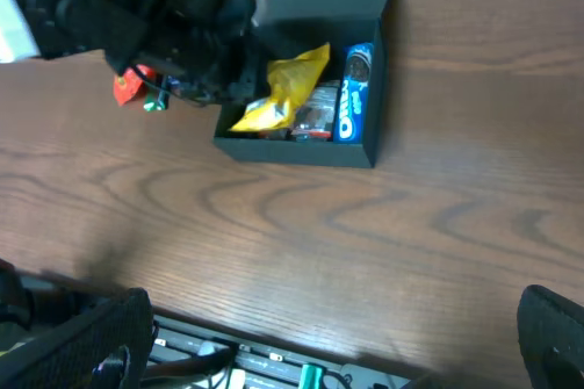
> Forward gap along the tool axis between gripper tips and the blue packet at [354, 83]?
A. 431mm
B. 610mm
A
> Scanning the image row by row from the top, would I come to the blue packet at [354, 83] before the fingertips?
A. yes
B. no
A
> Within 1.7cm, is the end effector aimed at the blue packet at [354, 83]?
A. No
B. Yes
A
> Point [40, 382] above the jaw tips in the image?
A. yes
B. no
B
